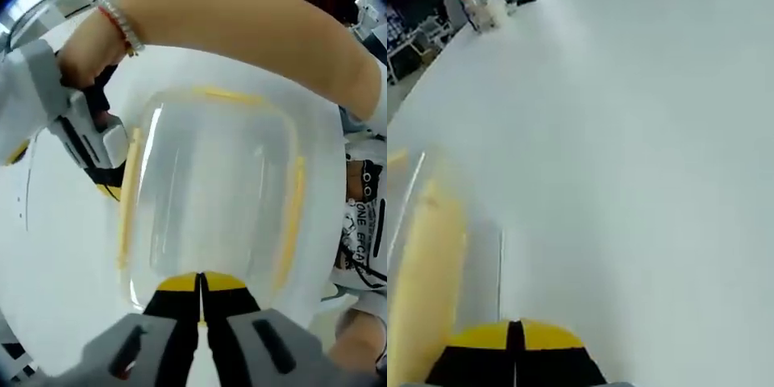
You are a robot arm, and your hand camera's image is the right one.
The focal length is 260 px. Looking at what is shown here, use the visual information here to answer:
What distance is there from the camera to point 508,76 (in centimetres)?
33.1

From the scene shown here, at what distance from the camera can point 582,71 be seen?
0.284m

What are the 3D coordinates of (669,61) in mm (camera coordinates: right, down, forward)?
(110, -149, 265)

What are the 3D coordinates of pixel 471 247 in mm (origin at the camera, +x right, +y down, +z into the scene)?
(-72, 36, 162)

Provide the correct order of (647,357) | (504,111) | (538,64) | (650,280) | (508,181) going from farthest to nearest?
(538,64), (504,111), (508,181), (650,280), (647,357)

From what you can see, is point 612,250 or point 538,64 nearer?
point 612,250

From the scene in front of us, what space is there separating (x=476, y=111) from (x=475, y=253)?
0.196 m

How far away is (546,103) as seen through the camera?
255mm

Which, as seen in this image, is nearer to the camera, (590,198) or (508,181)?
(590,198)

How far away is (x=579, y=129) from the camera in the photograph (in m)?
0.216

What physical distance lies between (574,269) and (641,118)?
0.443 feet

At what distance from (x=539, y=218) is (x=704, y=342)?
0.123 metres

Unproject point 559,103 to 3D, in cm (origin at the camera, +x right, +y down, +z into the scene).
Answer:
(-1.8, -8.9, 25.0)

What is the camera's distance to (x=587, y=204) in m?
0.166

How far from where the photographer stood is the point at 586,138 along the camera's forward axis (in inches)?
8.11

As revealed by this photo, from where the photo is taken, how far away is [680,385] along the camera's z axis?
9.2 centimetres

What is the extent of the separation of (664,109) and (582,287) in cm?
15.9

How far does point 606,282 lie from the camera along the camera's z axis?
13.3 centimetres

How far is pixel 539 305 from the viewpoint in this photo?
0.429ft

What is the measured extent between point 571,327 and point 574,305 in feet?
0.037

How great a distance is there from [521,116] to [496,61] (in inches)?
8.43

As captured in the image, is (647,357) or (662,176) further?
(662,176)

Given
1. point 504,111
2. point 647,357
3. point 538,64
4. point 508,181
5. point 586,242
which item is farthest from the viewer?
point 538,64
